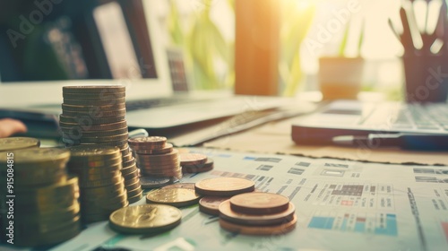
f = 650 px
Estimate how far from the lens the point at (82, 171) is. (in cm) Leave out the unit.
22.6
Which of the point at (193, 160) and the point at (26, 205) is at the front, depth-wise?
point at (26, 205)
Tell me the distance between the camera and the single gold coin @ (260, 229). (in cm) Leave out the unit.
21.2
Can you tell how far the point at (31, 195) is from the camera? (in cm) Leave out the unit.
20.6
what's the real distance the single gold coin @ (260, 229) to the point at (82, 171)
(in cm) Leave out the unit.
6.5
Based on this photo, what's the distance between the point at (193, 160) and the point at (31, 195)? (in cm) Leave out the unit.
9.8
